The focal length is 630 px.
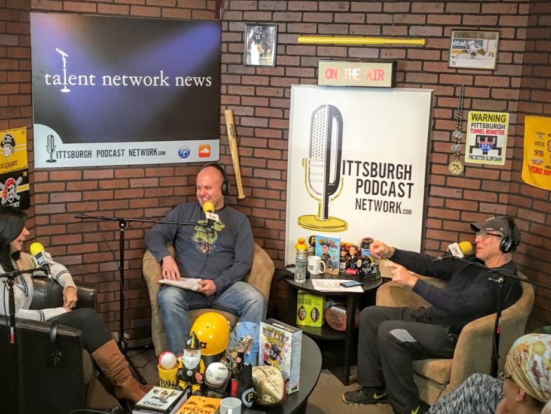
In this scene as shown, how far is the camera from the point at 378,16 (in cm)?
448

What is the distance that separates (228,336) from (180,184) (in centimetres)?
184

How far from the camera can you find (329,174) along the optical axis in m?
4.73

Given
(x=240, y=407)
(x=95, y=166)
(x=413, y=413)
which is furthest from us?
(x=95, y=166)

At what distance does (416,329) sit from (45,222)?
2.57m

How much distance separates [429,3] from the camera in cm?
434

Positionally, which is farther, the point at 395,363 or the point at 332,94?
the point at 332,94

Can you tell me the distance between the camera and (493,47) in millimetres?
4245

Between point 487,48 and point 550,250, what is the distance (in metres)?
1.38

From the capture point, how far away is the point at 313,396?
4114 millimetres

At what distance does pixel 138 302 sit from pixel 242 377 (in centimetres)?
214

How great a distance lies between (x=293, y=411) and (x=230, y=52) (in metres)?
2.83

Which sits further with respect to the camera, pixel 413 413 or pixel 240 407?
pixel 413 413

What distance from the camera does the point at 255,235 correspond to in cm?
501

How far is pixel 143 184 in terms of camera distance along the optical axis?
465 centimetres

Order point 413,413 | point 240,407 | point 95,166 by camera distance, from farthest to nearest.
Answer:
point 95,166, point 413,413, point 240,407

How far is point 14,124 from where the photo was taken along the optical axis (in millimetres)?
4053

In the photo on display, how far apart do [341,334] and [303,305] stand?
1.08ft

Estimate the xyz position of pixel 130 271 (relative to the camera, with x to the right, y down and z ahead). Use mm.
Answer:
(-1081, 483, 4723)

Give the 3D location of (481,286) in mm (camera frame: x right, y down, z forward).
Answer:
(1181, 457, 3671)

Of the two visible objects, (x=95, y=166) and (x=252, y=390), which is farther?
(x=95, y=166)

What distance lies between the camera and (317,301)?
4.43 metres

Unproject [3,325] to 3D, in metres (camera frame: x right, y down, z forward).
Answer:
(-1.37, 0.60, 3.17)
